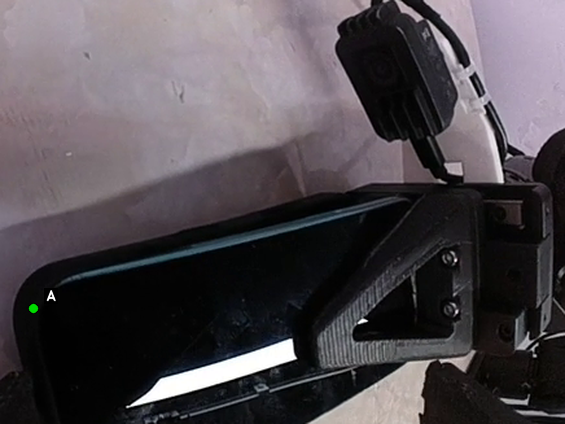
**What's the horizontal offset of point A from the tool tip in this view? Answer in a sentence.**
Lining my fingers up with point A takes a sideways move of 4.5 cm left.

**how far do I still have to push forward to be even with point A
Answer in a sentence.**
The forward distance from the fingertips along the gripper's pointing direction to point A is 1.0 cm.

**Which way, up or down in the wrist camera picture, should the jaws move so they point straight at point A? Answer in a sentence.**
In the wrist camera frame, the gripper points at point A by going up.

